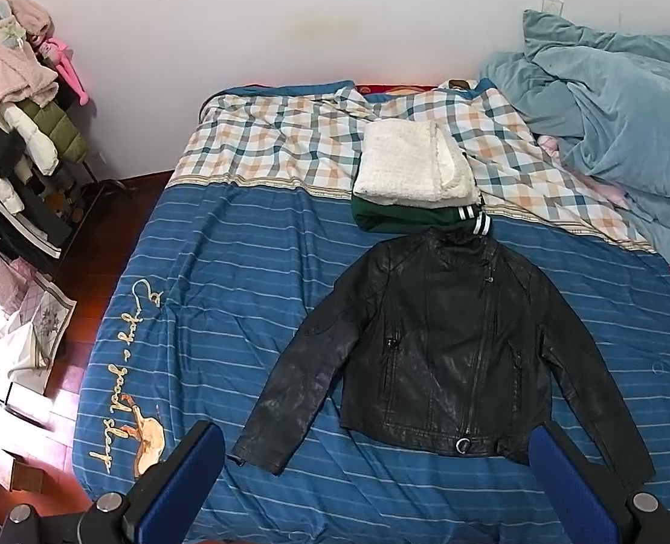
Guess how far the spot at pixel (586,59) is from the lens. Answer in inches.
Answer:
30.9 inches
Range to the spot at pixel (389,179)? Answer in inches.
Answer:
32.0 inches
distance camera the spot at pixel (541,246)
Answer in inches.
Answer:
32.7 inches
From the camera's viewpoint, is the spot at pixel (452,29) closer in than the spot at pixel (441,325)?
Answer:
No
